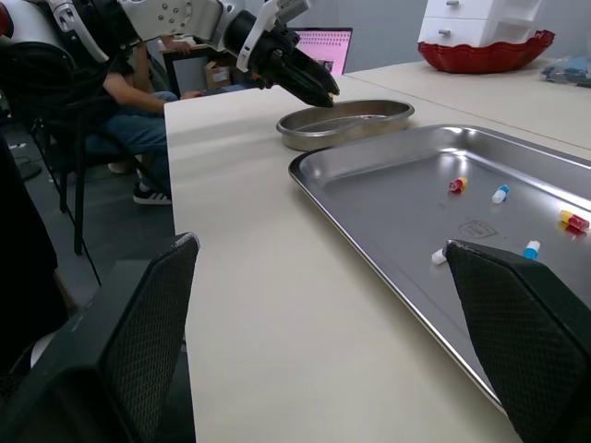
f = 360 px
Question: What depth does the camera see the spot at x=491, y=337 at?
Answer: 3.2in

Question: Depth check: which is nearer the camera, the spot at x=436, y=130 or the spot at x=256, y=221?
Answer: the spot at x=256, y=221

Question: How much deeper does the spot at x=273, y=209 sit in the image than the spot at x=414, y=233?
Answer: 2.2in

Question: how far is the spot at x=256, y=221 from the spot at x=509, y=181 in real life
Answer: 8.9in

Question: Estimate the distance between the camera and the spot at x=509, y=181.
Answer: 12.4in

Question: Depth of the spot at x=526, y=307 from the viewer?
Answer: 2.7in

